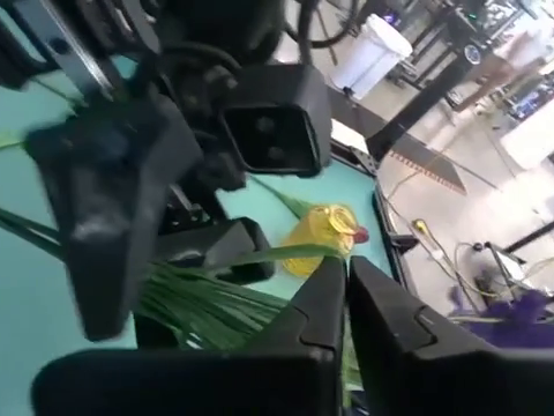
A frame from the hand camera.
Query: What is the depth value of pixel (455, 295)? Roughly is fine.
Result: about 2.4m
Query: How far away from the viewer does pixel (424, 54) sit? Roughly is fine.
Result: about 4.1m
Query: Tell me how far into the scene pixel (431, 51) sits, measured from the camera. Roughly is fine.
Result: about 4.0m
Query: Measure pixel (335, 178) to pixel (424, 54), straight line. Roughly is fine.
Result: about 4.1m
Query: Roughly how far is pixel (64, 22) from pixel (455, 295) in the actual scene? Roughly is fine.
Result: about 2.7m
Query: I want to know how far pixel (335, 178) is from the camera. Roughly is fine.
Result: about 0.7m
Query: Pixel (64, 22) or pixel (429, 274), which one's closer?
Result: pixel (64, 22)
